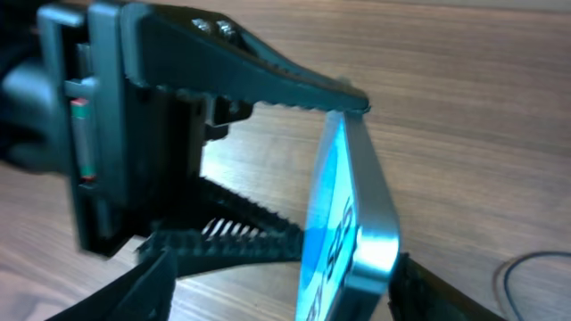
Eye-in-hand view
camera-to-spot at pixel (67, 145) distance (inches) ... 4.1
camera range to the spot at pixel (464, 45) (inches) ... 17.8
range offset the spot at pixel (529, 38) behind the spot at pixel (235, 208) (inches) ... 11.0
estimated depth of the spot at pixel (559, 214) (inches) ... 14.0
